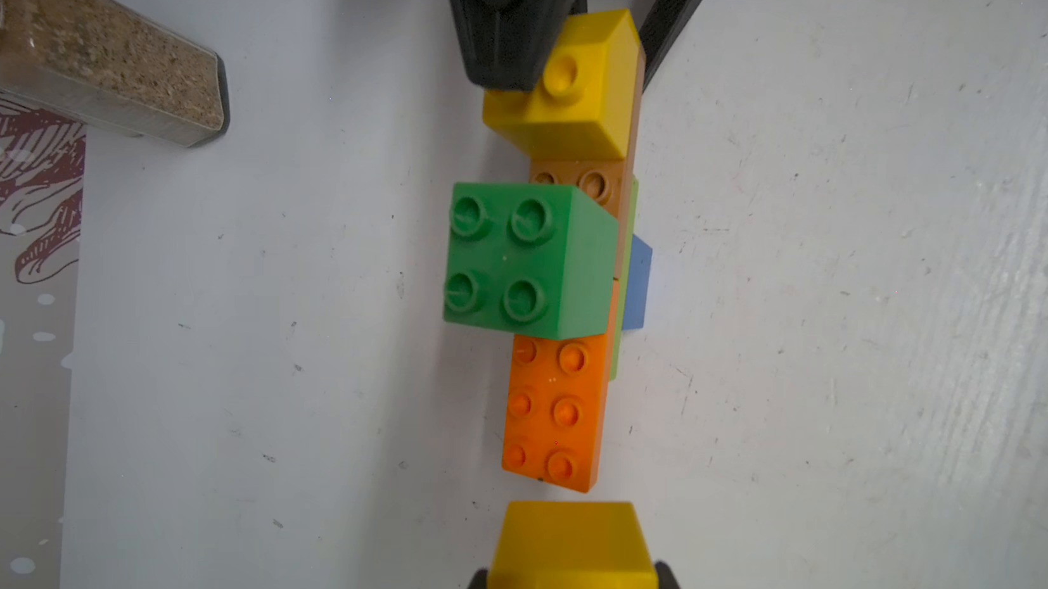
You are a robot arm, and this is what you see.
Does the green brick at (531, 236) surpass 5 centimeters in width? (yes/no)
No.

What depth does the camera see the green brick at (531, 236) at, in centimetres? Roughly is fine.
Its depth is about 9 centimeters.

